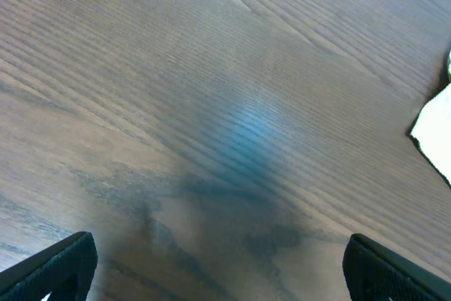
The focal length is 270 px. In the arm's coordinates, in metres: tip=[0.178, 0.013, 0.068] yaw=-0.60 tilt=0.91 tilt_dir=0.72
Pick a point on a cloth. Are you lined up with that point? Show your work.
Cloth: at (446, 132)
Spot straight below the gripper: (175, 256)
Gap right in the picture ≈ 0.283 m
Gap up in the picture ≈ 0.128 m
Picture right, in the arm's axes = (cos(yaw), sin(yaw)) = (cos(-0.60), sin(-0.60)) = (0.825, -0.565)
Picture up, in the arm's axes = (-sin(yaw), cos(yaw)) = (0.565, 0.825)
Move = gap right × picture right + gap up × picture up = 0.283 × (0.825, -0.565) + 0.128 × (0.565, 0.825) = (0.306, -0.054) m
Goal = tip + move = (0.178, 0.013) + (0.306, -0.054) = (0.484, -0.041) m
Length of the move = √(0.306² + (-0.054)²) = 0.311 m
Lined up (within 0.02 m)? 0.311 ≥ 0.02, so no
